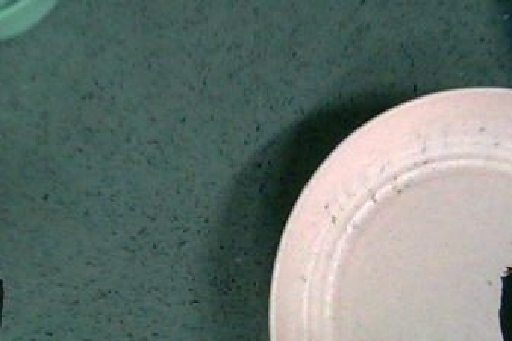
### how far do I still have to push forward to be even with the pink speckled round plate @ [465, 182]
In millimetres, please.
191

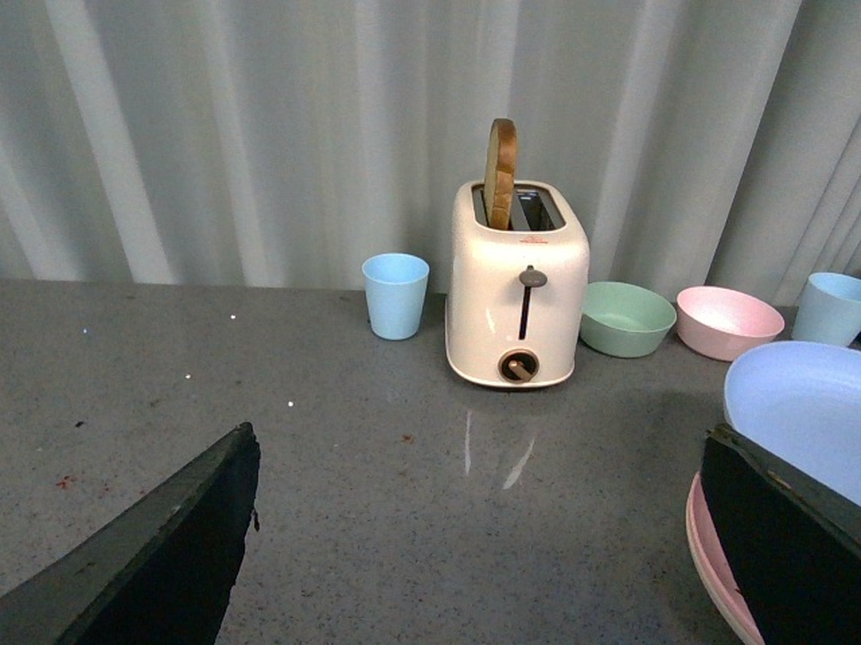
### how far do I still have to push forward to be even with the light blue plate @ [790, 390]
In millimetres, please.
243

